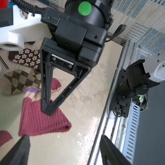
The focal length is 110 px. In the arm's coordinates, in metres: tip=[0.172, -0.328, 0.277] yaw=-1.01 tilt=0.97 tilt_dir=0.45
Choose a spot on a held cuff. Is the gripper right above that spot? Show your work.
Held cuff: pixel (42, 121)
Going straight down, the gripper lands at: (55, 141)
Offset right in the image: about -0.026 m
Offset up in the image: about 0.019 m
Image right, in the arm's axes = (cos(yaw), sin(yaw)) = (cos(-1.01), sin(-1.01)) = (0.532, -0.847)
Image up, in the arm's axes = (-sin(yaw), cos(yaw)) = (0.847, 0.532)
Move = offset right * image right + offset up * image up = -0.026 * (0.532, -0.847) + 0.019 * (0.847, 0.532) = (0.002, 0.032) m
Target = tip + move = (0.172, -0.328) + (0.002, 0.032) = (0.174, -0.296) m
Length of the move = sqrt(0.002^2 + 0.032^2) = 0.032 m
Lined up (within 0.02 m)? 0.032 >= 0.02, so no
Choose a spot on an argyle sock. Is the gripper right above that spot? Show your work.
Argyle sock: pixel (19, 81)
Going straight down, the gripper lands at: (55, 141)
Offset right in the image: about -0.132 m
Offset up in the image: about 0.175 m
Image right, in the arm's axes = (cos(yaw), sin(yaw)) = (cos(-1.01), sin(-1.01)) = (0.532, -0.847)
Image up, in the arm's axes = (-sin(yaw), cos(yaw)) = (0.847, 0.532)
Move = offset right * image right + offset up * image up = -0.132 * (0.532, -0.847) + 0.175 * (0.847, 0.532) = (0.078, 0.205) m
Target = tip + move = (0.172, -0.328) + (0.078, 0.205) = (0.250, -0.123) m
Length of the move = sqrt(0.078^2 + 0.205^2) = 0.219 m
Lined up (within 0.02 m)? 0.219 >= 0.02, so no
